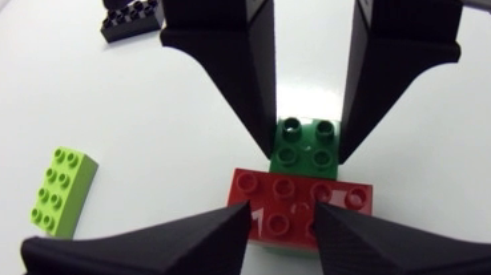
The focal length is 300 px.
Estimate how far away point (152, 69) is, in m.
0.23
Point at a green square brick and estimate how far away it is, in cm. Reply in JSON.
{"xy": [304, 156], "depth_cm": 13.7}
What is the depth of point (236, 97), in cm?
11.1
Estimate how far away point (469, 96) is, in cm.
19.6
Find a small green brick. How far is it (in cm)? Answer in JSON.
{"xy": [61, 193], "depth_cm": 16.2}
